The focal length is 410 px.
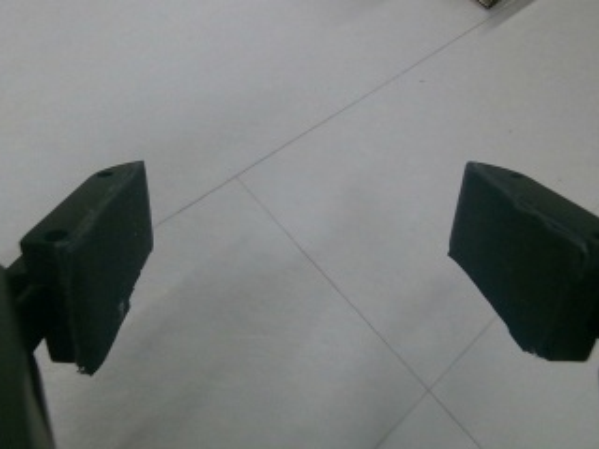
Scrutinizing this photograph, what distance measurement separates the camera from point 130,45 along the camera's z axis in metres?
0.17

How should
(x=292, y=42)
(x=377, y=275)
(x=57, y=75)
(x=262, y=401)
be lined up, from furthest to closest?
1. (x=292, y=42)
2. (x=57, y=75)
3. (x=377, y=275)
4. (x=262, y=401)

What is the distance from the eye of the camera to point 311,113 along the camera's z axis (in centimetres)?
16.4

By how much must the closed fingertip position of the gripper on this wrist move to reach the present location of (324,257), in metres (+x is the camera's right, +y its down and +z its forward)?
(0.010, 0.015, 0.029)

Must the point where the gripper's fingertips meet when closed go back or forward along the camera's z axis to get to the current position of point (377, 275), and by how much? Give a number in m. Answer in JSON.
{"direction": "forward", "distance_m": 0.028}

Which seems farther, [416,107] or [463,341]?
[416,107]

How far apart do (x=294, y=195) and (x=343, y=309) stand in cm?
4.4

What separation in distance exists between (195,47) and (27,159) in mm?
82

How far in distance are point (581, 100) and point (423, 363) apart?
145 mm

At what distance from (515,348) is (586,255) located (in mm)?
73

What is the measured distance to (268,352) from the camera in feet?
0.39

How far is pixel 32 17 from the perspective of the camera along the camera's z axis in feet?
0.56

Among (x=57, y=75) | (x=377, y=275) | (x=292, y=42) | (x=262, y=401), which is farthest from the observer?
(x=292, y=42)

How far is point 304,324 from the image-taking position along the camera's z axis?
12.5 centimetres

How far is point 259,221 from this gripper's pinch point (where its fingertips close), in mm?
34

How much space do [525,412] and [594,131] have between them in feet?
0.41

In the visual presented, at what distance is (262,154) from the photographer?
0.498ft

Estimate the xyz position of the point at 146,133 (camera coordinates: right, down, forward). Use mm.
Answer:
(-57, -34, 150)

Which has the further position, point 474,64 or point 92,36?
point 474,64

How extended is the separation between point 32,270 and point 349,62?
154 mm

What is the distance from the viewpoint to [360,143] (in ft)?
0.53

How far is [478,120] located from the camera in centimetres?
17.3

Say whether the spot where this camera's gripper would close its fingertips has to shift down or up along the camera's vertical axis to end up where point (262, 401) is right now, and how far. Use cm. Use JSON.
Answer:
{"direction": "down", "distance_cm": 5.4}

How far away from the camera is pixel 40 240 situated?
0.07m

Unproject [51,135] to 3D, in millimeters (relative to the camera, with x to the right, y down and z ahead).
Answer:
(-91, -33, 144)

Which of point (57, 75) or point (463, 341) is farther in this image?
point (57, 75)

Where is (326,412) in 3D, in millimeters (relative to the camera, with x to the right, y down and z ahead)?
(8, 53, 115)
